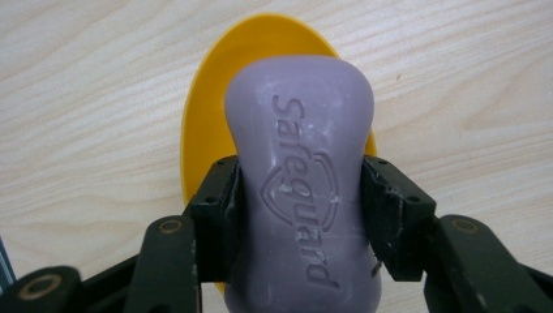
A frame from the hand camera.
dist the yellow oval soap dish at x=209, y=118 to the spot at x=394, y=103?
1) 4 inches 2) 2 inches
1)
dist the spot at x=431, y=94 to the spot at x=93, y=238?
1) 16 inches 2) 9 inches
2)
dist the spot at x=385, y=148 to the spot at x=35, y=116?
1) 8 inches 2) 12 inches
1)
